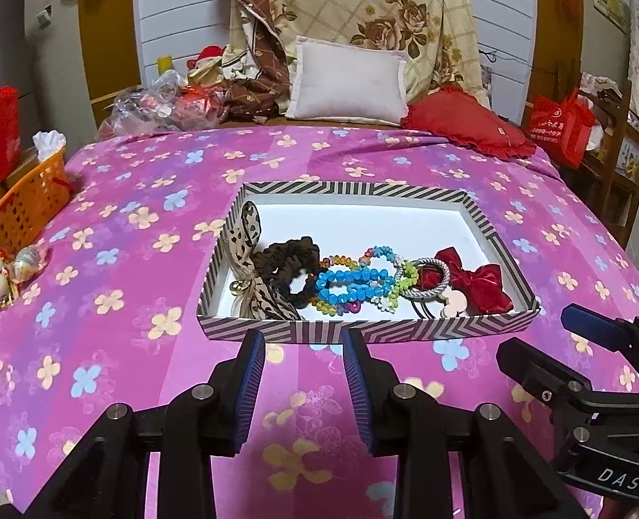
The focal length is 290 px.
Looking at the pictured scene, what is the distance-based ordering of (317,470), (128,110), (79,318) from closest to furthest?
(317,470), (79,318), (128,110)

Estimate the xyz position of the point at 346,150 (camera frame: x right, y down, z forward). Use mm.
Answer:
(54, -209, 528)

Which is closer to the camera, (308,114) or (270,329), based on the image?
(270,329)

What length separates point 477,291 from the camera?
26.2 cm

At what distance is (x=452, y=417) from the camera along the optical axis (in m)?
0.065

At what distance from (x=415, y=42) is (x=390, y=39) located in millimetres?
95

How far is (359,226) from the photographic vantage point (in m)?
0.370

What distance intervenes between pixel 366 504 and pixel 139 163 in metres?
0.716

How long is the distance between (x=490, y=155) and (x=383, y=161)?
1.133 ft

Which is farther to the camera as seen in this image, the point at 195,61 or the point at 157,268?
the point at 195,61

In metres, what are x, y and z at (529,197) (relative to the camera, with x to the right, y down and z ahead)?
(0.446, -0.132, 0.485)

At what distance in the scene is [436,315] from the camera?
0.876 feet

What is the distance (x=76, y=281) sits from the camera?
281mm

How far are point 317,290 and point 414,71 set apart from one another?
102.6 cm

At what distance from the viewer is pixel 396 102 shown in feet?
2.770

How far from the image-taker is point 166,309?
264 mm

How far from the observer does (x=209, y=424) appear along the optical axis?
65 millimetres

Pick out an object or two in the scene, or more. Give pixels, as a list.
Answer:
- striped box (366, 328)
